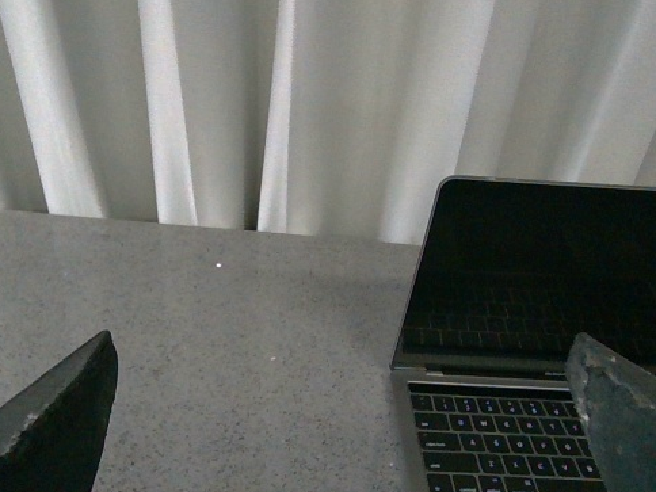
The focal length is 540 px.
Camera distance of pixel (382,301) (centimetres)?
about 59.6 centimetres
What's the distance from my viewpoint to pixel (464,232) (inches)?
about 15.3 inches
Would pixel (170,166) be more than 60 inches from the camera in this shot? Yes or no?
no
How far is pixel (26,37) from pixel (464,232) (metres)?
about 0.486 metres
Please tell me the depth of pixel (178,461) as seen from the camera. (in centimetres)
about 39.7 centimetres
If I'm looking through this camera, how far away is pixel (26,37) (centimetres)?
about 53.9 centimetres
